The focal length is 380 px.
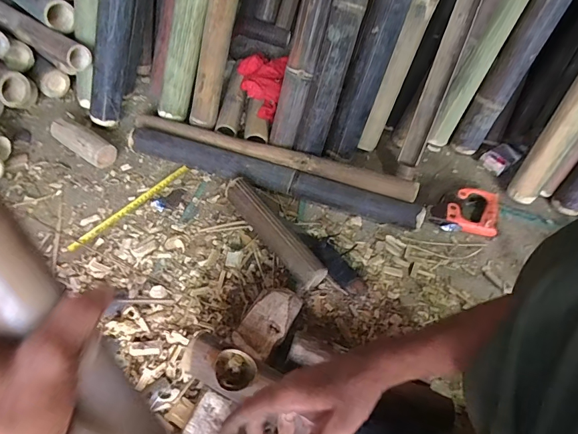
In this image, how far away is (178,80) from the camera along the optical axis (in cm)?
85.6

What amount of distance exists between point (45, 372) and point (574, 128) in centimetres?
93.4

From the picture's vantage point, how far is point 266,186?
0.810m

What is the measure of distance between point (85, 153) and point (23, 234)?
62.6 centimetres

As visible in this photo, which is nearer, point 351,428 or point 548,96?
point 351,428

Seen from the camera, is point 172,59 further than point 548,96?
No

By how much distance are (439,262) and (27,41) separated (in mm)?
1007

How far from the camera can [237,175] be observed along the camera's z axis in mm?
806

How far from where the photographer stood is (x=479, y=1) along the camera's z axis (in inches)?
29.00

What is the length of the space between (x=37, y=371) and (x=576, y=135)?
3.098ft

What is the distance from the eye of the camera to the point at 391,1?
732 millimetres

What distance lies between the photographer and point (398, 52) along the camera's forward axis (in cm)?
80.8

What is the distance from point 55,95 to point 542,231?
116.8 centimetres

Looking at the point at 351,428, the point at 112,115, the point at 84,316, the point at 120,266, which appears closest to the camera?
the point at 84,316

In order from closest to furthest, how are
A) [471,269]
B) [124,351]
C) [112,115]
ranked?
[124,351] → [471,269] → [112,115]

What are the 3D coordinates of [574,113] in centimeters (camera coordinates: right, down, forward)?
(54.4, -19.7, 75.1)

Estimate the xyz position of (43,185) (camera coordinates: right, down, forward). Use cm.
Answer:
(-52.2, -6.7, 78.3)

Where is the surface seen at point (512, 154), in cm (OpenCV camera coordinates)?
(55.4, -15.5, 97.0)

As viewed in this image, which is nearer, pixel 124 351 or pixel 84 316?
pixel 84 316

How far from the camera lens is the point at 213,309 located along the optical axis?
661 mm

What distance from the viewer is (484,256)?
0.787 meters

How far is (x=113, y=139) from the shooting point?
0.872m

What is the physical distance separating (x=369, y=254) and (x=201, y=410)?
416 mm
